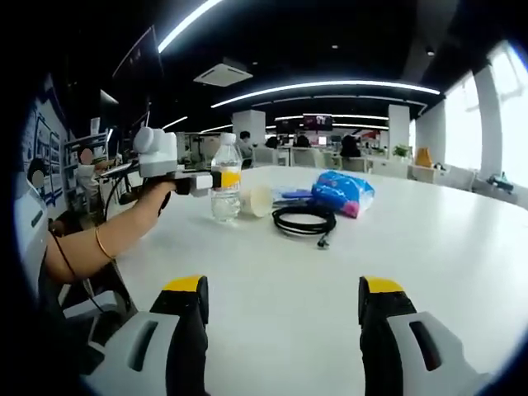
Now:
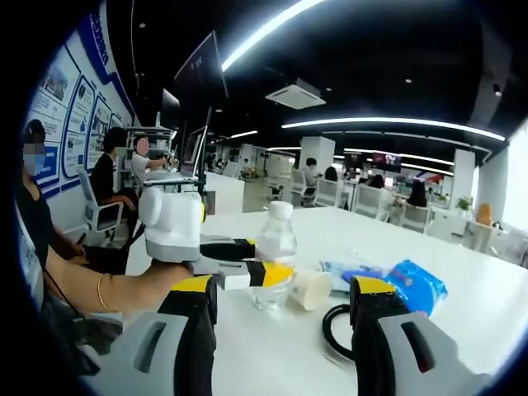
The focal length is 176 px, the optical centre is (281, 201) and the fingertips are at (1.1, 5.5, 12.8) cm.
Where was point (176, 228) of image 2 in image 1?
[162, 148]
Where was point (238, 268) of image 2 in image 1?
[204, 172]
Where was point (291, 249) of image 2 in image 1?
[237, 161]
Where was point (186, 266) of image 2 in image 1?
[169, 177]
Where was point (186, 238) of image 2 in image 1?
[168, 156]
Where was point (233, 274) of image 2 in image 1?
[202, 175]
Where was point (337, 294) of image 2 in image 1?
[279, 205]
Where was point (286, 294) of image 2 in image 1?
[238, 209]
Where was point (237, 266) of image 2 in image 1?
[203, 171]
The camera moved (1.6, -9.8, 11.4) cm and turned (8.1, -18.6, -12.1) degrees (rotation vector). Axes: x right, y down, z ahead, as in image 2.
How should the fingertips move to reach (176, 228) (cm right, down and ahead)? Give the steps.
In image 1: (162, 148)
Lens distortion: too large to triangulate
Depth by eye ~ 14.6 cm
Right of the camera ~ -10.0 cm
Down from the camera ~ 2.6 cm
From the fingertips = (right, down, depth) - fingertips = (-10.0, 2.6, 14.6) - (1.1, 5.5, 12.8) = (-11.1, -2.9, 1.8) cm
Is that point where the fingertips would close? no
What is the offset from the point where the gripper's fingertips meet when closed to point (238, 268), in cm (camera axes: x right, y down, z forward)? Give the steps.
In image 1: (204, 172)
Lens distortion: too large to triangulate
Depth by eye ~ 18.5 cm
Right of the camera ~ -4.9 cm
Down from the camera ~ 7.7 cm
From the fingertips = (right, down, depth) - fingertips = (-4.9, 7.7, 18.5) - (1.1, 5.5, 12.8) = (-6.0, 2.2, 5.7) cm
Is that point where the fingertips would close? no
